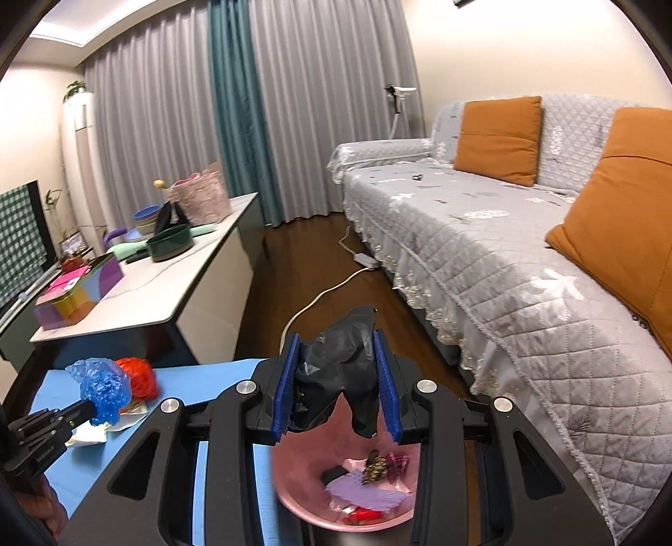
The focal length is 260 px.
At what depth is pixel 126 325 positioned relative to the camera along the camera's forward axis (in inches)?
12.83

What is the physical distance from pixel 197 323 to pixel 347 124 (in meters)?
1.98

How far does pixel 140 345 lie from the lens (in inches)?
13.47

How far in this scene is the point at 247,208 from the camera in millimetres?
1059

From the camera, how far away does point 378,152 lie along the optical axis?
4.983ft

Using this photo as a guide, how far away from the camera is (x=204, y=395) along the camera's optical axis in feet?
1.04

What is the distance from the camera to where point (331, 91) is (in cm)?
172.7

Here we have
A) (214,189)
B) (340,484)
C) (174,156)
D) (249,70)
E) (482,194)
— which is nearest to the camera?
(340,484)

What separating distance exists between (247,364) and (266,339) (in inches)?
20.81

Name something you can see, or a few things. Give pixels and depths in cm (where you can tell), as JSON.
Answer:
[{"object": "black plastic bag", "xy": [336, 371], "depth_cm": 10.2}, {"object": "pink bin", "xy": [293, 498]}]

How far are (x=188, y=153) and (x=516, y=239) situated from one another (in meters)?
2.25

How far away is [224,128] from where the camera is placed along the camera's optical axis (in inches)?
66.82

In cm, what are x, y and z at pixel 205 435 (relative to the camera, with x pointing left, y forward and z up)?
(4.1, 6.2, -5.0)

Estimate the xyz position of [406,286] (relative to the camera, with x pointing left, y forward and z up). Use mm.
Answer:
(-209, 747, -40)

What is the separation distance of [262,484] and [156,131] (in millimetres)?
2444

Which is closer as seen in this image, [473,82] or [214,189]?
[214,189]

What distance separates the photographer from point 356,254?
1346 millimetres

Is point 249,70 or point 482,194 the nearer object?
point 482,194
